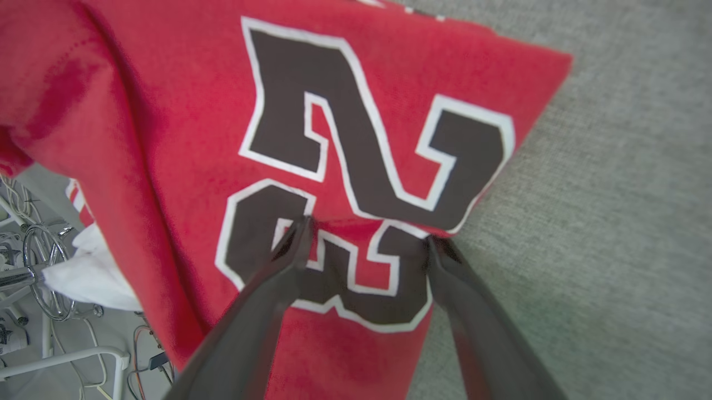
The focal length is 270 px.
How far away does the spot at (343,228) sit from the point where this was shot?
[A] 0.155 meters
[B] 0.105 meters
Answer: B
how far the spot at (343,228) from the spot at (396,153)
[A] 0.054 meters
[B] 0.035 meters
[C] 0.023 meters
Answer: B
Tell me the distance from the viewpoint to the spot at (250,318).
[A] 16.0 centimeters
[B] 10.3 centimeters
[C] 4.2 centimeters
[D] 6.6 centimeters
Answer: D
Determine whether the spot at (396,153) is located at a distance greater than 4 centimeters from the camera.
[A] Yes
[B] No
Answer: A
